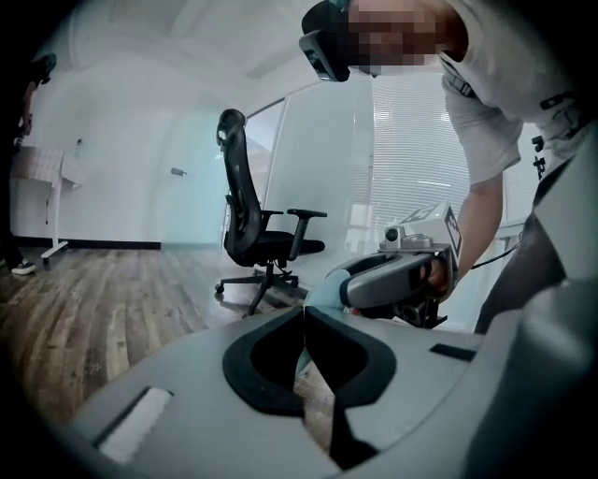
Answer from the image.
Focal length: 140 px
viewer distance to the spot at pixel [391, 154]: 0.92 metres
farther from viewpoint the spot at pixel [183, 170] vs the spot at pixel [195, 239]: The spot at pixel [195, 239]
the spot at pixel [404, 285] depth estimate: 0.10 metres
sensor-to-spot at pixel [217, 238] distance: 2.11 metres
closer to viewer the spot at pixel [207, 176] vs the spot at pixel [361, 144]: The spot at pixel [361, 144]
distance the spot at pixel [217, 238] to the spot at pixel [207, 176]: 0.97 metres
